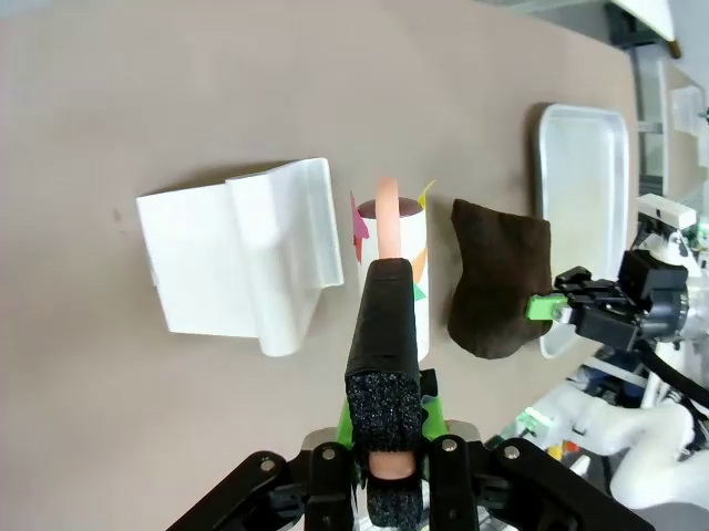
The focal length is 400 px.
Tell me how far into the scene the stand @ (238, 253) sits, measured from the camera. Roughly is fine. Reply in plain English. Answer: The distance from the camera to the stand @ (238, 253) is 24 cm.
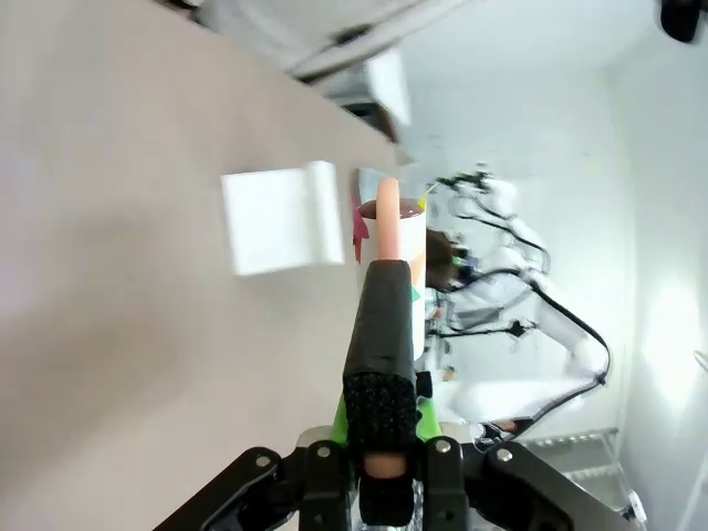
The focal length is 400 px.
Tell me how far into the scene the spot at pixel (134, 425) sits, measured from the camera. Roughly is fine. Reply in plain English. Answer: The distance from the camera to the spot at pixel (134, 425) is 25 cm.
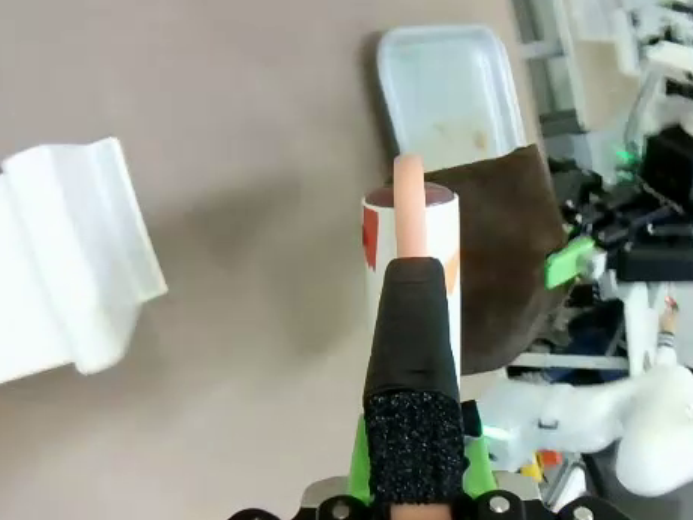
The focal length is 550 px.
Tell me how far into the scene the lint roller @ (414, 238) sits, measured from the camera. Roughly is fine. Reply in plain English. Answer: The distance from the camera to the lint roller @ (414, 238) is 18 cm.
